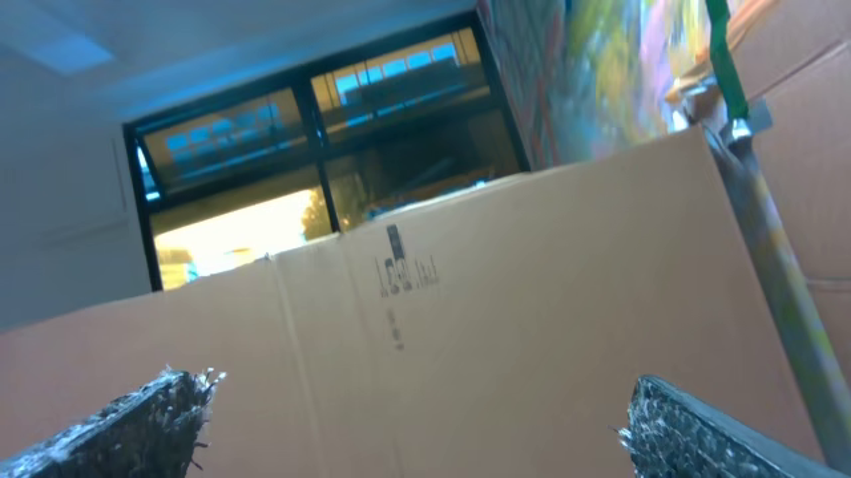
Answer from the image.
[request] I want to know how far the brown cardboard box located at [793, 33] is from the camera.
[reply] 60.1cm
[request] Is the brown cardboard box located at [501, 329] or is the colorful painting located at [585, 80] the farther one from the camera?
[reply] the colorful painting
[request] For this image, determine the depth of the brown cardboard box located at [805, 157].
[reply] 63.6cm
